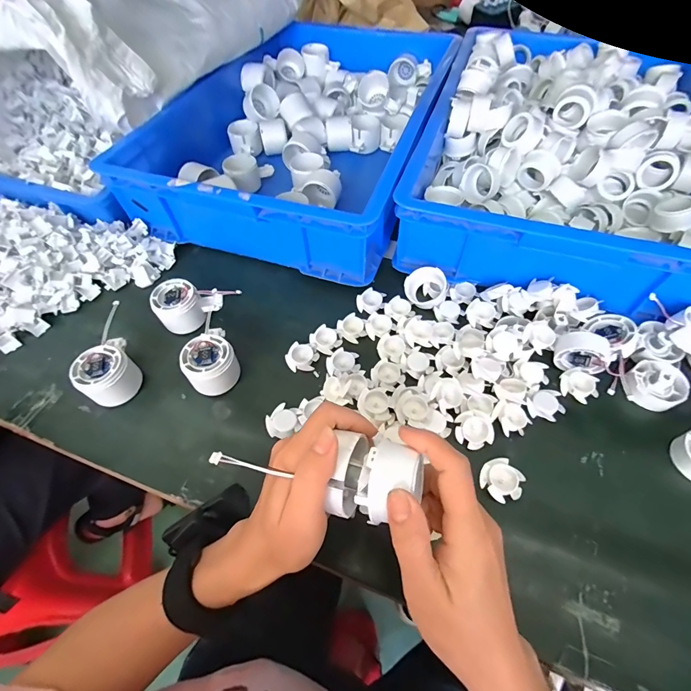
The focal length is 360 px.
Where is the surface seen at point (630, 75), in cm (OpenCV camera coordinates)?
(49.2, -46.6, 62.5)

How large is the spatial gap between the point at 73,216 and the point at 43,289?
132 millimetres

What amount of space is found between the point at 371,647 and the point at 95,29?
3.925ft

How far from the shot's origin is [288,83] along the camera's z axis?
2.487 ft

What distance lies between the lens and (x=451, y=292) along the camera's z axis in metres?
0.501

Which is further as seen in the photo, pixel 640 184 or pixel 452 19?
pixel 452 19

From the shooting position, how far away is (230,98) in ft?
2.292

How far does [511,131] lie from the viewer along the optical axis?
53.8 cm

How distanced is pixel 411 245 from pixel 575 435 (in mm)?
302

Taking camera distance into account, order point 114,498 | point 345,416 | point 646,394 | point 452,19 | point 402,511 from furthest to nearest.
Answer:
point 452,19 → point 114,498 → point 646,394 → point 345,416 → point 402,511

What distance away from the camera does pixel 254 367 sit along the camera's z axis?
456 millimetres

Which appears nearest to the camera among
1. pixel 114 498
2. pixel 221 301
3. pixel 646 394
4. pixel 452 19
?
pixel 646 394

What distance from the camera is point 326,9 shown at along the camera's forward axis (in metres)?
0.845

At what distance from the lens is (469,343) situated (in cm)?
43.7

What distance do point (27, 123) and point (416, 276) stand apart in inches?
30.29

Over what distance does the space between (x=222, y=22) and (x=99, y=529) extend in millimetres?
1034

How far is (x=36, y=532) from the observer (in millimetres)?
566

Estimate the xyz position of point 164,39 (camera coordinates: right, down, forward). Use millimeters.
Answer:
(-285, -482, 571)

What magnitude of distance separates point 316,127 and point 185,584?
706 millimetres

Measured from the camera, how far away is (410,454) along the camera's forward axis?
226mm

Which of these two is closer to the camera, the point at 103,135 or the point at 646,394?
the point at 646,394

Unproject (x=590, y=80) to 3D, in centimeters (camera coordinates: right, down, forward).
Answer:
(41.0, -44.5, 60.7)

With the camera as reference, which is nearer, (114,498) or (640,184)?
(640,184)
